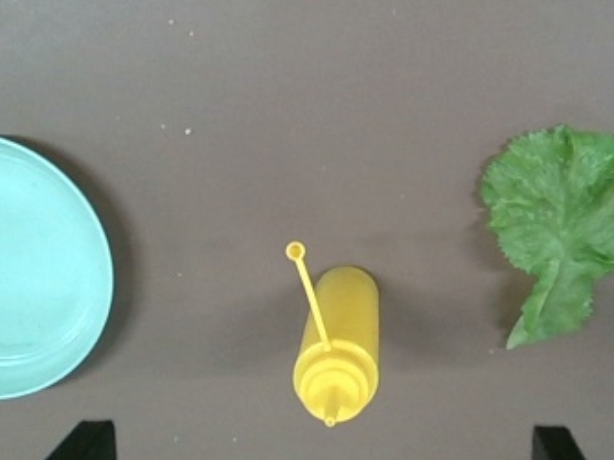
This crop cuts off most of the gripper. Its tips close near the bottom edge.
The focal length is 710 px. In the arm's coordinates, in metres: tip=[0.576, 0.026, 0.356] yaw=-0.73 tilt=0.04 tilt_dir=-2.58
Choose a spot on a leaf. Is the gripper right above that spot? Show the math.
Leaf: pixel (563, 194)
Where the gripper would land: (363, 189)
Offset right in the image: about 0.142 m
Offset up in the image: about -0.003 m
Image right, in the arm's axes = (cos(yaw), sin(yaw)) = (cos(-0.73), sin(-0.73)) = (0.745, -0.667)
Image up, in the arm's axes = (-sin(yaw), cos(yaw)) = (0.667, 0.745)
Move = offset right * image right + offset up * image up = 0.142 * (0.745, -0.667) + (-0.003) * (0.667, 0.745) = (0.104, -0.097) m
Target = tip + move = (0.576, 0.026) + (0.104, -0.097) = (0.680, -0.071) m
Length of the move = sqrt(0.104^2 + (-0.097)^2) = 0.142 m
Lined up (within 0.02 m)? 0.142 >= 0.02, so no
